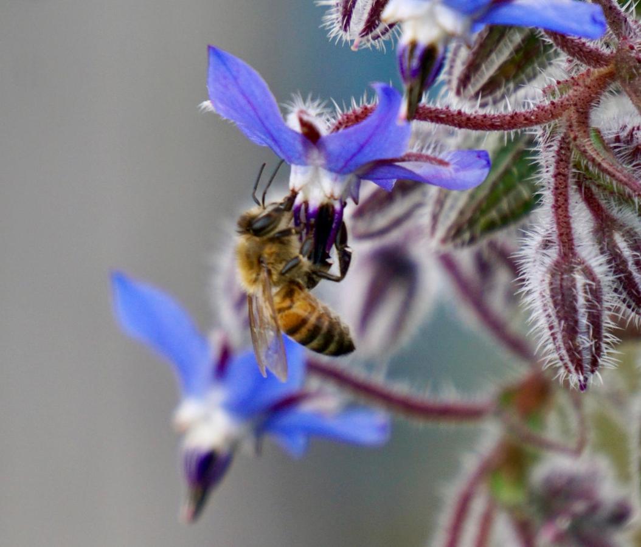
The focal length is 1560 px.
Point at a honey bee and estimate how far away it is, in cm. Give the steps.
Location: (286, 284)
Opposite edges: (263, 165), (286, 377)
Size in pixels = √((286 − 263)² + (377 − 165)²) = 213 px
Actual size ≈ 1.7 cm
Depth = focal length × actual size ÷ size in pixels = 1560 × 1.7 ÷ 213 = 12.5 cm
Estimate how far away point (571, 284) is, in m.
0.10
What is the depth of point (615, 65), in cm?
10.0
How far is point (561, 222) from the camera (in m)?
0.10
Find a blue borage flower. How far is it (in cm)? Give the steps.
Location: (331, 147)
Opposite edges: (210, 98), (473, 186)
Size in pixels = √((473 − 210)² + (186 − 98)²) = 277 px
Actual size ≈ 1.8 cm
Depth = focal length × actual size ÷ size in pixels = 1560 × 1.8 ÷ 277 = 10.1 cm
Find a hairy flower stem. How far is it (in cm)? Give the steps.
Location: (401, 397)
Opposite edges: (308, 371), (485, 417)
Size in pixels = √((485 − 308)² + (417 − 371)²) = 183 px
Actual size ≈ 1.6 cm
Depth = focal length × actual size ÷ size in pixels = 1560 × 1.6 ÷ 183 = 13.6 cm
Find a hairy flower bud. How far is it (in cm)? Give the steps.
Location: (570, 309)
Opposite edges: (548, 236), (586, 388)
Size in pixels = √((586 − 548)² + (388 − 236)²) = 157 px
Actual size ≈ 1.0 cm
Depth = focal length × actual size ÷ size in pixels = 1560 × 1.0 ÷ 157 = 9.9 cm
